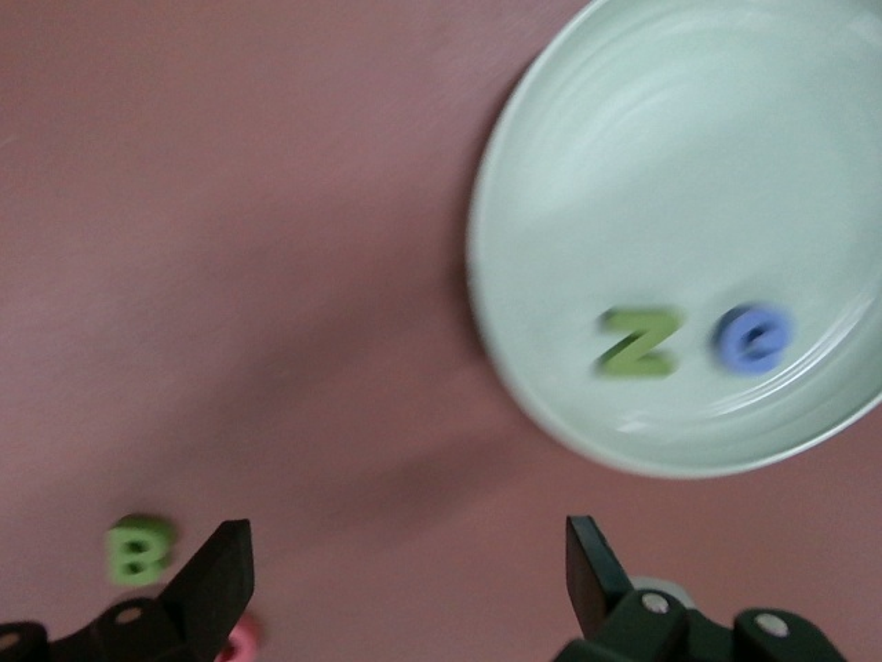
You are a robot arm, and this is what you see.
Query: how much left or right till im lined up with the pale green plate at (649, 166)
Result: 9.2 cm to the right.
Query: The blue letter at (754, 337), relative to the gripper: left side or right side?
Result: Right.
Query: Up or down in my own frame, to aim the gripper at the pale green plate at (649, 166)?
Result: Up.
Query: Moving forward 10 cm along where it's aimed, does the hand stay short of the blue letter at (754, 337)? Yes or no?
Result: No.
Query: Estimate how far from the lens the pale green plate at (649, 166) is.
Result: 20.9 cm.
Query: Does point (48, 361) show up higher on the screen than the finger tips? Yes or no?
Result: Yes.
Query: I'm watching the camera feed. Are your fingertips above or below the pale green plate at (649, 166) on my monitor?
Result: Below.
